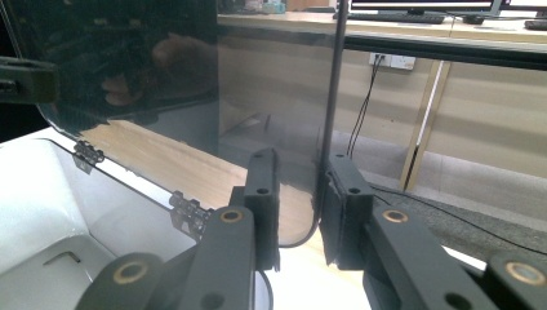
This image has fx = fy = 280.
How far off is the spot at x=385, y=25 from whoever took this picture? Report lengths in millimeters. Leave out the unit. 1148
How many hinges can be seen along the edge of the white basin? Two hinges.
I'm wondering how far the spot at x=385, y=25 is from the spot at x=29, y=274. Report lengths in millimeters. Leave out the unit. 1301
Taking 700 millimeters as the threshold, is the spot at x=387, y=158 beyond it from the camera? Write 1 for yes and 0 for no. 1
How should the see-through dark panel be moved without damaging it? Hold it gently by its edge and swing it slowly on its hinges without forcing it.
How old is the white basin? I can't tell from the photo.
